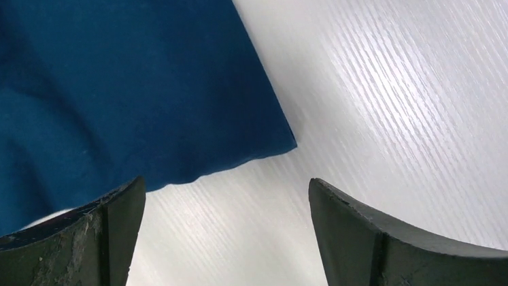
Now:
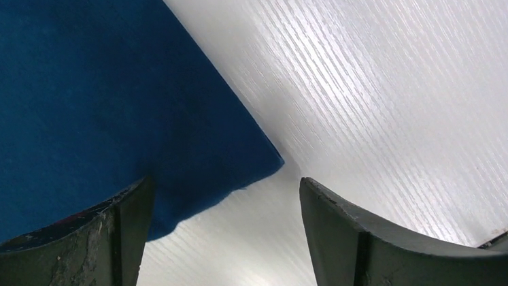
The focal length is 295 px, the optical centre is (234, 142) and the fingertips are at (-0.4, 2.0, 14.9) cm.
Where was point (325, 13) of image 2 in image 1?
[381, 11]
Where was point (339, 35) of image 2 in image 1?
[391, 31]
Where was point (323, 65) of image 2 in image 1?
[374, 56]
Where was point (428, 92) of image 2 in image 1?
[475, 89]
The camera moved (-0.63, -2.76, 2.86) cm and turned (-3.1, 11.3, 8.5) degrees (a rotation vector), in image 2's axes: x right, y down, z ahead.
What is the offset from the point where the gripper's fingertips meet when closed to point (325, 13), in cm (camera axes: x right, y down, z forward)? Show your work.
Match in image 1: (381, 11)
Lens distortion: small
Corrected for the turn = (381, 11) rotated by (3.1, -11.3, -8.5) degrees = (297, -14)
Shift in x = 297 - 325 = -28 px
Pixels from centre = 297 - 234 = 63 px
Depth = (focal length × move right - pixels from centre × move ahead) / shift = (295 × (-0.63) - 63 × 2.86) / (-28) = (-185.85 - 180.18) / (-28) = -366.03 / (-28) = 13.1 cm
Right of the camera = (x - centre x) × depth / focal length = (325 - 234) × 13.1 / 295 = 4.0 cm
Down from the camera = (y - centre y) × depth / focal length = (13 - 142) × 13.1 / 295 = -5.7 cm
Offset = (right, down, depth) - fingertips = (4.0, -5.7, 13.1) - (-0.4, 2.0, 14.9) = (4.4, -7.7, -1.8) cm
Is that point where the fingertips would close? no
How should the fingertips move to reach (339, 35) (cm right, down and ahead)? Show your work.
Match in image 1: (391, 31)
Lens distortion: small
Corrected for the turn = (391, 31) rotated by (3.1, -11.3, -8.5) degrees = (308, 5)
Shift in x = 308 - 339 = -31 px
Pixels from centre = 308 - 234 = 74 px
Depth = (focal length × move right - pixels from centre × move ahead) / shift = (295 × (-0.63) - 74 × 2.86) / (-31) = (-185.85 - 211.64) / (-31) = -397.49 / (-31) = 12.8 cm
Right of the camera = (x - centre x) × depth / focal length = (339 - 234) × 12.8 / 295 = 4.6 cm
Down from the camera = (y - centre y) × depth / focal length = (35 - 142) × 12.8 / 295 = -4.6 cm
Offset = (right, down, depth) - fingertips = (4.6, -4.6, 12.8) - (-0.4, 2.0, 14.9) = (5.0, -6.6, -2.1) cm
Is that point where the fingertips would close? no
